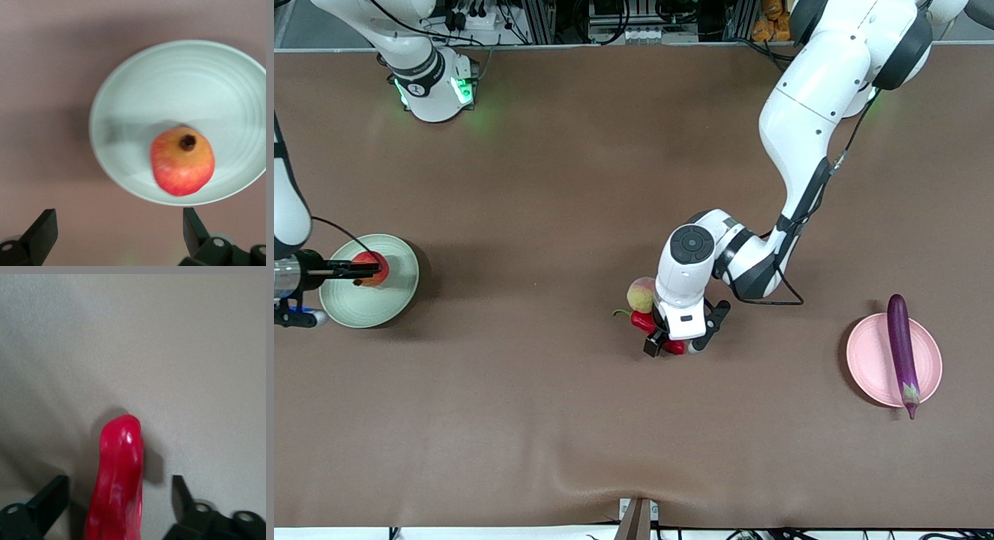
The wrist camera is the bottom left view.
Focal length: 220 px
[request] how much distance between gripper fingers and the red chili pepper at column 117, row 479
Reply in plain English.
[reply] Distance from the fingertips to the red chili pepper at column 117, row 479: 4.4 centimeters.
